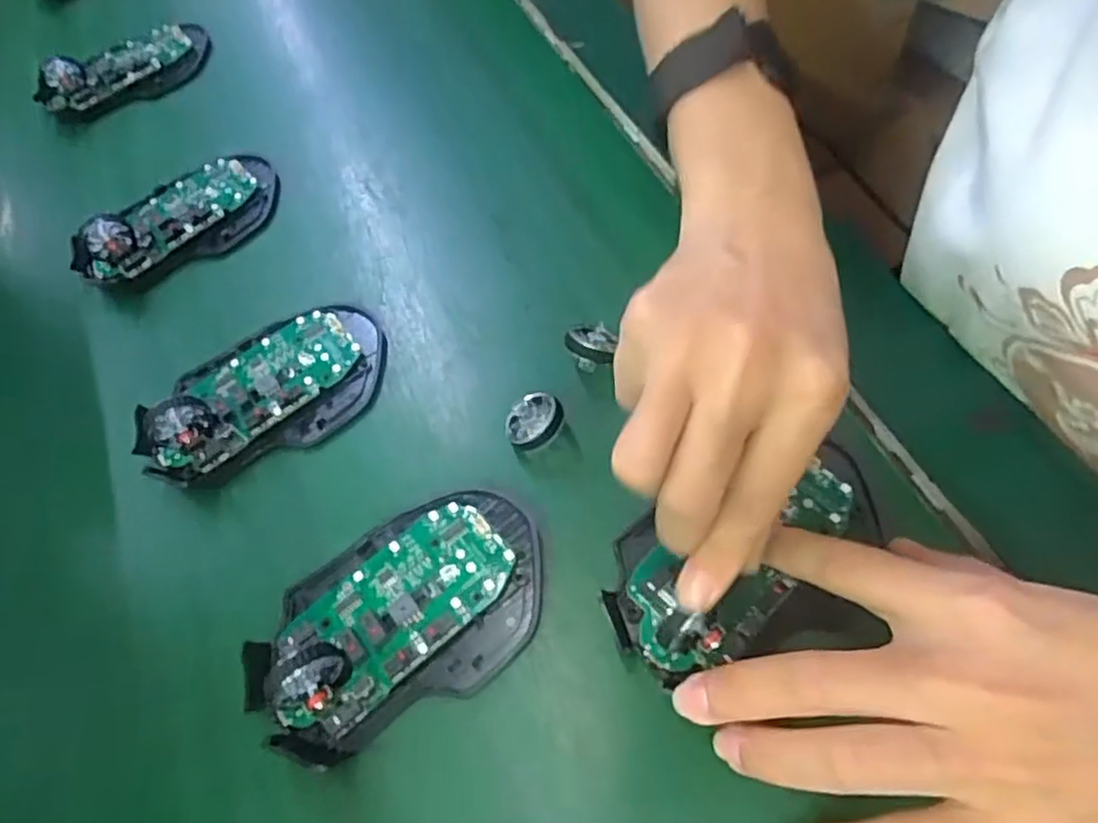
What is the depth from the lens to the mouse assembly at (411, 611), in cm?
26.2
